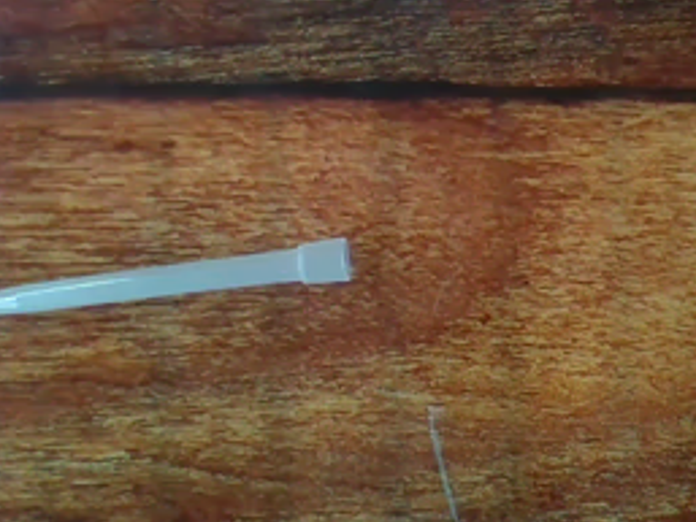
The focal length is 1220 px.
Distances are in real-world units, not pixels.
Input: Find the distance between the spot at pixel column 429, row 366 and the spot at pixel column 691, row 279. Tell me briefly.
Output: 0.094 m
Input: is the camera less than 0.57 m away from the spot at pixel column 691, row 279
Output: yes
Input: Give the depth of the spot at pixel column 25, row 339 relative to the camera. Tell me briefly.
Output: I'd estimate 0.429 m.
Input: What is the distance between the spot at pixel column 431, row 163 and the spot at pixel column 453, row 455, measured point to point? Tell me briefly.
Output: Straight line: 0.099 m.
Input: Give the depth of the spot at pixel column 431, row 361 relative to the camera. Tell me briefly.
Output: It's roughly 0.414 m from the lens.
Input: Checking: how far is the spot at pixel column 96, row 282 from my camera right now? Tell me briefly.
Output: 0.426 m.
